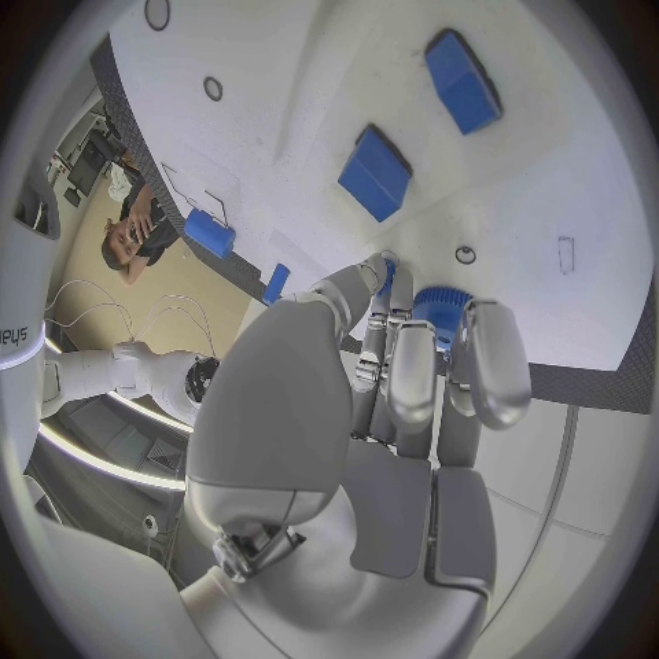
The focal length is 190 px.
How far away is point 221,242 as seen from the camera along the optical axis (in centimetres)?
18.8

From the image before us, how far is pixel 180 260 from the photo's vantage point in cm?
130.3

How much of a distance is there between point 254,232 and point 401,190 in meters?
0.171

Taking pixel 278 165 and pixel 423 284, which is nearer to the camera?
pixel 278 165

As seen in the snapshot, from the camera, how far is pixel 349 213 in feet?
0.317

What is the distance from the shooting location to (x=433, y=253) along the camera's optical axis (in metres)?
0.093

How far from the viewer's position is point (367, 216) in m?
0.091

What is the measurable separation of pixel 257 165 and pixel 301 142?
4.1cm

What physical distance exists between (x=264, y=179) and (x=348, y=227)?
0.203ft

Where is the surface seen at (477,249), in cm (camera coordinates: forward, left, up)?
(7.2, -7.1, 3.2)

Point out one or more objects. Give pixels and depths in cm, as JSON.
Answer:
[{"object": "blue gear", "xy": [440, 309], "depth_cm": 11.4}]

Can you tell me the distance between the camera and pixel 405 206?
0.071 m

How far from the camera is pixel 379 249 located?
0.376ft

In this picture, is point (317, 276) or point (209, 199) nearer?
point (209, 199)

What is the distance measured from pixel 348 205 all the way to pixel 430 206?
42 mm

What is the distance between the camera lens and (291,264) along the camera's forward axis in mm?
175

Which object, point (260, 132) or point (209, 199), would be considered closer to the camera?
point (260, 132)

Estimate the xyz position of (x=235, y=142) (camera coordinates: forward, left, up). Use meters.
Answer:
(0.079, 0.057, 0.089)
